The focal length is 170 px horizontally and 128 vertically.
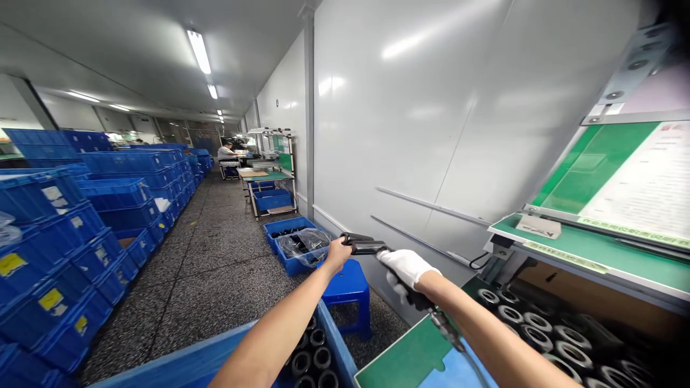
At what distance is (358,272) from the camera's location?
3.445 feet

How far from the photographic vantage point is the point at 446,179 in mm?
784

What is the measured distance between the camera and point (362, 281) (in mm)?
962

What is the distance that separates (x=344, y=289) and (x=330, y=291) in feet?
0.255

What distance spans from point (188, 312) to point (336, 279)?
1.286 metres

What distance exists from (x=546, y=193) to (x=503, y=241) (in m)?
0.259

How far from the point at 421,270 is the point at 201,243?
2.894m

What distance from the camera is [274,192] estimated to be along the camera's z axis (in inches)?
115.10

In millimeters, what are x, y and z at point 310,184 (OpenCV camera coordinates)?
(-407, -162, 2139)

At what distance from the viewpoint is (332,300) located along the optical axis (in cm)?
92.8

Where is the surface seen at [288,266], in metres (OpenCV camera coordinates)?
(-0.498, 0.893, 1.555)

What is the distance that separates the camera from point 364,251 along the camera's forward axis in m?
0.503

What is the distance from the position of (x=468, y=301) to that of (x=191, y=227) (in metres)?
3.583

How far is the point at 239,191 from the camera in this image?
4347 millimetres

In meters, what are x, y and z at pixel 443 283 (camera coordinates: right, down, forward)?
(0.152, 0.177, 0.250)

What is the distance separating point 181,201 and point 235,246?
2.070 m

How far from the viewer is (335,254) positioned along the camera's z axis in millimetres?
464

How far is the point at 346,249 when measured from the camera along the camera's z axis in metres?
0.493
